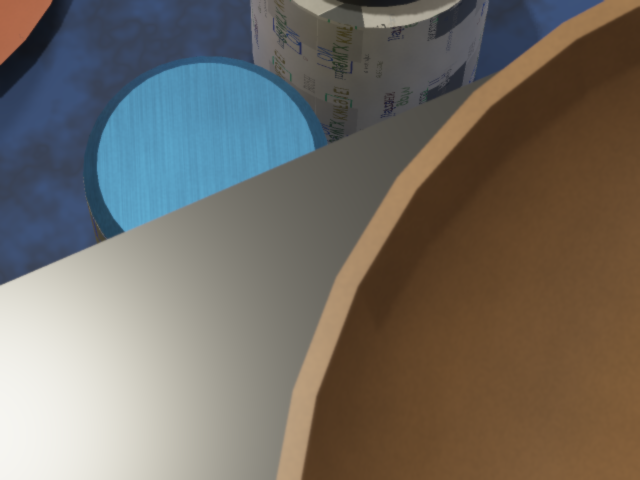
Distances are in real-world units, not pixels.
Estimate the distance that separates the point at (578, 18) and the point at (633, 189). ~1.2 inches
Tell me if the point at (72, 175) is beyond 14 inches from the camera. Yep
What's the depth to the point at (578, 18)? ~11.1 inches
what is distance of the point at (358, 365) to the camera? ~10.8 inches
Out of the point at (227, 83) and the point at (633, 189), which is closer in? The point at (633, 189)
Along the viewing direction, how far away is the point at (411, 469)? ~11.2 inches
